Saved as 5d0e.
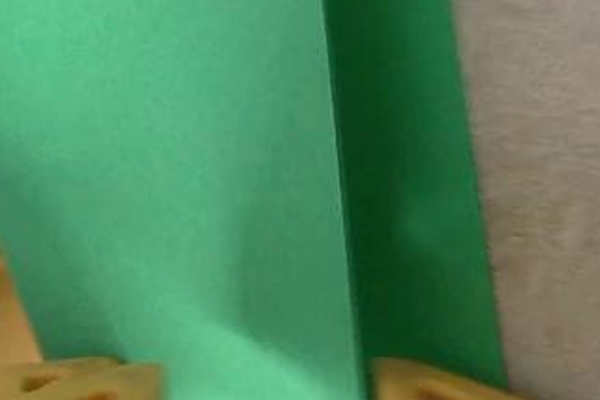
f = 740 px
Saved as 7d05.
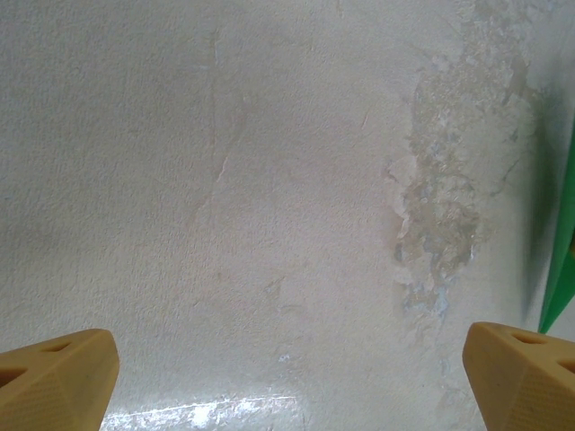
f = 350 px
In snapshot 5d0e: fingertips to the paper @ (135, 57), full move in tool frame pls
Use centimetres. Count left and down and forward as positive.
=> (1.6, -3.9, 1.6)
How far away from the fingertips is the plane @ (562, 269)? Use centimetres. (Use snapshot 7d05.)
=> 26.1
